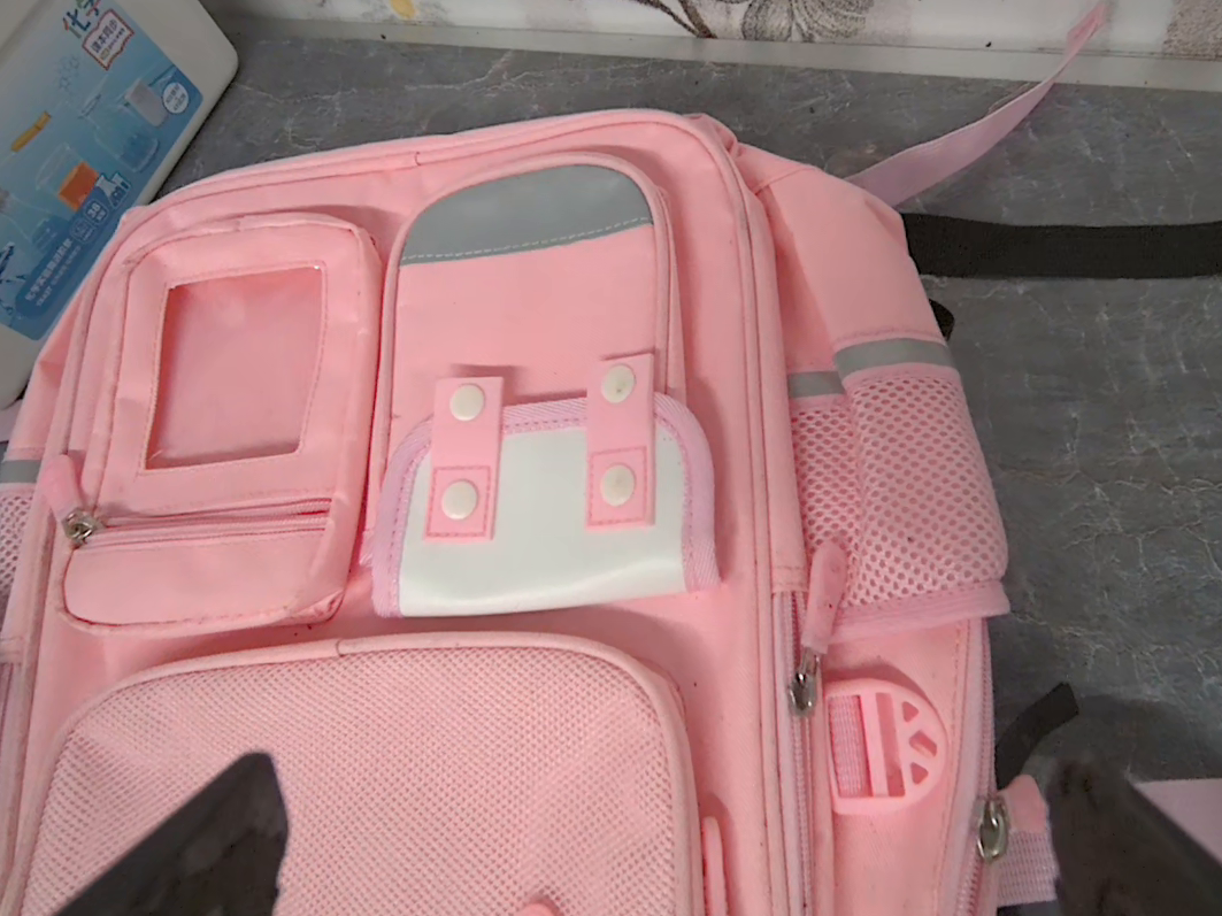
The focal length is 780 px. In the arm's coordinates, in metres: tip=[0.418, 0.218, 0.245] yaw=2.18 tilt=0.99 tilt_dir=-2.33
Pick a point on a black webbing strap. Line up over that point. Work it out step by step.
Black webbing strap: pixel (959, 247)
Where the gripper would land: (797, 813)
Error right in the picture: about 0.081 m
Error up in the picture: about 0.218 m
Picture right, in the arm's axes = (cos(yaw), sin(yaw)) = (cos(2.18), sin(2.18)) = (-0.572, 0.820)
Picture up, in the arm's axes = (-sin(yaw), cos(yaw)) = (-0.820, -0.572)
Move = error right * picture right + error up * picture up = 0.081 * (-0.572, 0.820) + 0.218 * (-0.820, -0.572) = (-0.225, -0.058) m
Target = tip + move = (0.418, 0.218) + (-0.225, -0.058) = (0.193, 0.160) m
Distance to move = sqrt((-0.225)^2 + (-0.058)^2) = 0.232 m
Lined up before the move (within 0.02 m)? 0.232 >= 0.02, so no
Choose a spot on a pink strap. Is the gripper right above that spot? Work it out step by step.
Pink strap: pixel (944, 156)
Where the gripper would land: (797, 813)
Error right in the picture: about 0.081 m
Error up in the picture: about 0.261 m
Picture right, in the arm's axes = (cos(yaw), sin(yaw)) = (cos(2.18), sin(2.18)) = (-0.572, 0.820)
Picture up, in the arm's axes = (-sin(yaw), cos(yaw)) = (-0.820, -0.572)
Move = error right * picture right + error up * picture up = 0.081 * (-0.572, 0.820) + 0.261 * (-0.820, -0.572) = (-0.260, -0.083) m
Target = tip + move = (0.418, 0.218) + (-0.260, -0.083) = (0.158, 0.135) m
Distance to move = sqrt((-0.260)^2 + (-0.083)^2) = 0.273 m
Lined up (within 0.02 m)? 0.273 >= 0.02, so no
